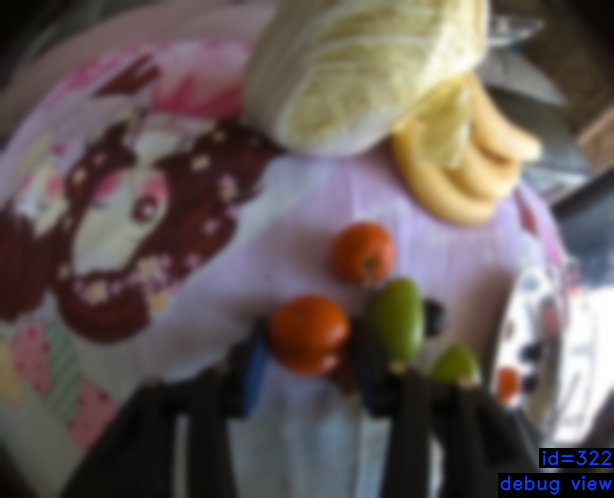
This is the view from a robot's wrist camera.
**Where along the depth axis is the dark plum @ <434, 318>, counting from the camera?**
13.8 centimeters

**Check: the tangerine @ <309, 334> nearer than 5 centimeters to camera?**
no

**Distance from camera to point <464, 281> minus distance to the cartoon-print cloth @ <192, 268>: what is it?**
4.7 centimeters

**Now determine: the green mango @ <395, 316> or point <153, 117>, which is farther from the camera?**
point <153, 117>

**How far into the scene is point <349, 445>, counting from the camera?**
11.7 centimeters

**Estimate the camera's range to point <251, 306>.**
12.9 centimeters

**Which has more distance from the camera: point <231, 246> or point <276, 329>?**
point <231, 246>

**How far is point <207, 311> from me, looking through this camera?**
12.2 centimeters

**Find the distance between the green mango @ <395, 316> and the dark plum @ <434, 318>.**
4.5 centimeters

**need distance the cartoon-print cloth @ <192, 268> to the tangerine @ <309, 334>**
7.8 centimeters

